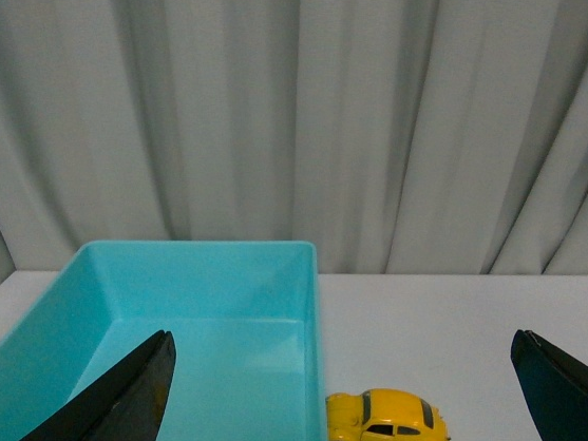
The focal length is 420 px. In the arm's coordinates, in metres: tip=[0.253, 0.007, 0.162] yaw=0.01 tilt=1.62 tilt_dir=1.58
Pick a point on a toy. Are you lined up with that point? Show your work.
Toy: pixel (382, 421)
Going straight down, the gripper lands: below the image
Gap right in the image: about 0.064 m
Gap up in the image: about 0.152 m
Image right, in the arm's axes = (cos(yaw), sin(yaw)) = (cos(0.01), sin(0.01)) = (1.000, 0.010)
Image up, in the arm's axes = (-sin(yaw), cos(yaw)) = (-0.010, 1.000)
Move = gap right * image right + gap up * image up = 0.064 * (1.000, 0.010) + 0.152 * (-0.010, 1.000) = (0.062, 0.153) m
New position = tip + move = (0.253, 0.007) + (0.062, 0.153) = (0.315, 0.160) m
Length of the move = sqrt(0.062^2 + 0.153^2) = 0.165 m
Lined up (within 0.02 m)? 0.165 >= 0.02, so no
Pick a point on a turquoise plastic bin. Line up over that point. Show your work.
Turquoise plastic bin: pixel (253, 289)
Going straight down, the gripper lands: below the image
Gap right in the image: about -0.053 m
Gap up in the image: about 0.316 m
Image right, in the arm's axes = (cos(yaw), sin(yaw)) = (cos(0.01), sin(0.01)) = (1.000, 0.010)
Image up, in the arm's axes = (-sin(yaw), cos(yaw)) = (-0.010, 1.000)
Move = gap right * image right + gap up * image up = -0.053 * (1.000, 0.010) + 0.316 * (-0.010, 1.000) = (-0.056, 0.315) m
New position = tip + move = (0.253, 0.007) + (-0.056, 0.315) = (0.197, 0.322) m
Length of the move = sqrt((-0.056)^2 + 0.315^2) = 0.320 m
Lined up before moving (within 0.02 m)? 0.320 >= 0.02, so no
